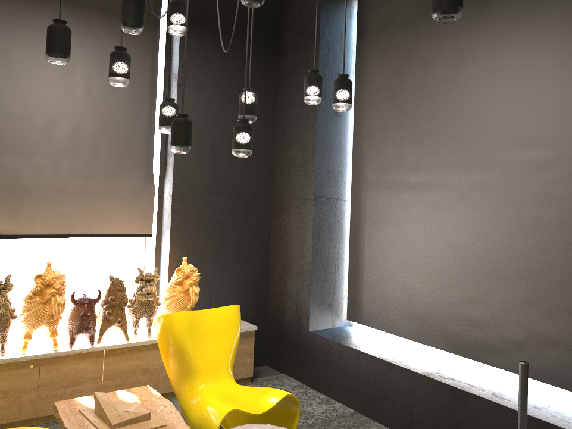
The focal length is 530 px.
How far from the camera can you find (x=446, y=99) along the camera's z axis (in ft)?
13.7

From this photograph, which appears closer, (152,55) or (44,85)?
(44,85)

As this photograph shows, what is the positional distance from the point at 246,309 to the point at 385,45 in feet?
9.45

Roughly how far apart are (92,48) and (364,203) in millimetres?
2821

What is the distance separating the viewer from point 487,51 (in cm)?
387

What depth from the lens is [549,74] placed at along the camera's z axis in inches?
137

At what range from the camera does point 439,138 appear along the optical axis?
13.9 ft

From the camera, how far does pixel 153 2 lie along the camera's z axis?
15.8 ft

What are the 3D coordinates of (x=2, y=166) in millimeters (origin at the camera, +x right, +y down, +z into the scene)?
(-2265, -386, 4188)

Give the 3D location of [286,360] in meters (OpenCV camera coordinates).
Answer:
(0.00, 1.41, 5.21)

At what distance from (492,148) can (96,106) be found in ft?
10.9

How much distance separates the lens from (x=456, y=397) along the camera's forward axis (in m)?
3.61

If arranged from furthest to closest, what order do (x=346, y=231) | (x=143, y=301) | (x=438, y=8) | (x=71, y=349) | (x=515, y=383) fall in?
(x=438, y=8)
(x=346, y=231)
(x=143, y=301)
(x=71, y=349)
(x=515, y=383)

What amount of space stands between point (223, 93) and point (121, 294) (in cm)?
212

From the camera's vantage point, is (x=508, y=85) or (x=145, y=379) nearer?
(x=508, y=85)

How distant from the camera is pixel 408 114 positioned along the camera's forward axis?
4504 millimetres

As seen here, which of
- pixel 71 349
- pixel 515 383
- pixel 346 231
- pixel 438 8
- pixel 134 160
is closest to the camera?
pixel 515 383

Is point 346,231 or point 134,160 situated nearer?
point 134,160

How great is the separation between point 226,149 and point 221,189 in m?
0.40

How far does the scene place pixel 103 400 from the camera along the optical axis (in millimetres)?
3366

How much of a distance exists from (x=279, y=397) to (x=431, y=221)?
72.7 inches

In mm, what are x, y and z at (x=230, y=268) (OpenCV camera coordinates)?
(-547, 520, 5196)

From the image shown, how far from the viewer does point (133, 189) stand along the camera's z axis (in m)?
4.81
